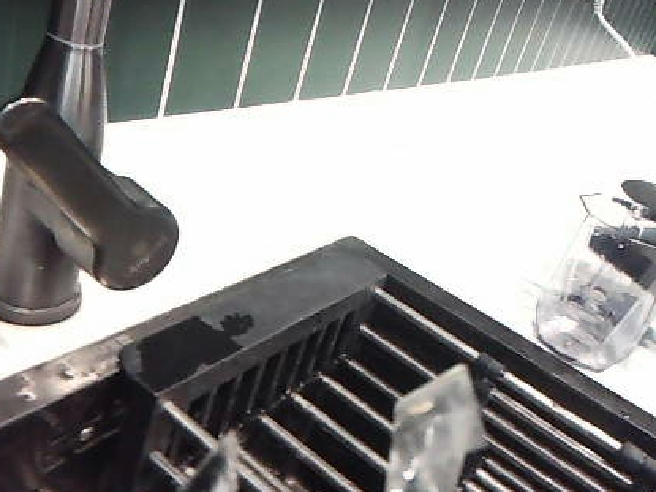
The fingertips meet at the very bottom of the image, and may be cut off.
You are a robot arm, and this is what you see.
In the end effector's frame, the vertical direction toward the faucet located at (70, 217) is down.
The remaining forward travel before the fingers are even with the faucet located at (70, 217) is 179 mm.
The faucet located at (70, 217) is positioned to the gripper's left.
